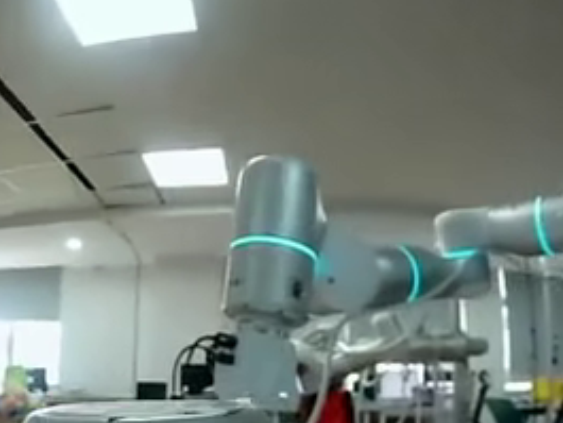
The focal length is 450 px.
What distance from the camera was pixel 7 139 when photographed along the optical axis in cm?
270.6

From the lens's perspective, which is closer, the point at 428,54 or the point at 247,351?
the point at 247,351

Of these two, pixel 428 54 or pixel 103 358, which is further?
pixel 103 358

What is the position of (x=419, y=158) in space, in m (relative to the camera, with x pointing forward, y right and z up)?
(3.441, 1.093, 0.461)

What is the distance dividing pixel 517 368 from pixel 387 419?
180.5 cm

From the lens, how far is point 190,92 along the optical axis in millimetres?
2613

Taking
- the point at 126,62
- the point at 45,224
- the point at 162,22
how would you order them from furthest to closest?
1. the point at 45,224
2. the point at 126,62
3. the point at 162,22

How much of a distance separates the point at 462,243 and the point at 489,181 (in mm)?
3326

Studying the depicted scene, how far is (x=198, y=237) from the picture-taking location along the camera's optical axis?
473.0 cm

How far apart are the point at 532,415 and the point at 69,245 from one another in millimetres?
5195

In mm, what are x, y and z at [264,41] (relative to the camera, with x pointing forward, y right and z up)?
(2262, -40, 900)

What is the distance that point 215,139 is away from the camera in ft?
10.360

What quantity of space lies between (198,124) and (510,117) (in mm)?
2136

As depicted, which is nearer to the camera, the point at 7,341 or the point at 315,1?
the point at 315,1

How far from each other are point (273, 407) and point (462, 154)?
131.31 inches

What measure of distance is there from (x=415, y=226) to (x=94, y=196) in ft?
10.148

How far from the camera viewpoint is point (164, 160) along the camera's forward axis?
10.864 feet

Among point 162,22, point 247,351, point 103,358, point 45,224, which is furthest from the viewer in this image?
point 103,358

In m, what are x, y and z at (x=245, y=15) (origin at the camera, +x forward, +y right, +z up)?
(2.067, -0.115, 0.968)

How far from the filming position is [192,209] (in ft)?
13.434

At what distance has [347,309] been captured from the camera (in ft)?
1.844

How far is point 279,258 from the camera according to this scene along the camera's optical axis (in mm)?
466

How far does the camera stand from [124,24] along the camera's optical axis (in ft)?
6.327
